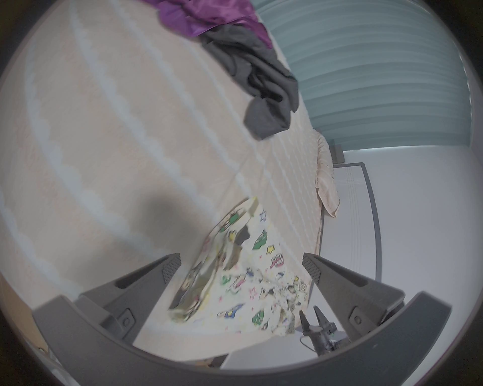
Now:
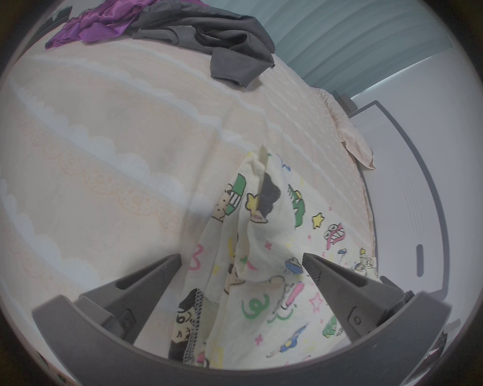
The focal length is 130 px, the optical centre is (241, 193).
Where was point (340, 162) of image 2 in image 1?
[305, 205]
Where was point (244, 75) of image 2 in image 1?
[264, 132]
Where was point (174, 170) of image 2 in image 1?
[208, 195]
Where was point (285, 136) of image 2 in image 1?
[271, 181]
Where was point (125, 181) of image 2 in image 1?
[183, 195]
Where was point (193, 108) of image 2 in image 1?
[226, 153]
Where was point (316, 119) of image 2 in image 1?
[302, 166]
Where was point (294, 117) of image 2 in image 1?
[284, 165]
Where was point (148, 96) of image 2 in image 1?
[203, 134]
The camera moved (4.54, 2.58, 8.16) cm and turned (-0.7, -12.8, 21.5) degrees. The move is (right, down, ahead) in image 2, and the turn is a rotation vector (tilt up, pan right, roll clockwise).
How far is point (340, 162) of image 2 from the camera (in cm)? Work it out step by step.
Same point in image 1: (305, 205)
Lens distortion: too large to triangulate
Estimated depth: about 38.4 cm
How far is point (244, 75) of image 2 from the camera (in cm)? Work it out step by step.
Same point in image 1: (264, 132)
Lens distortion: too large to triangulate
Estimated depth: about 14.5 cm
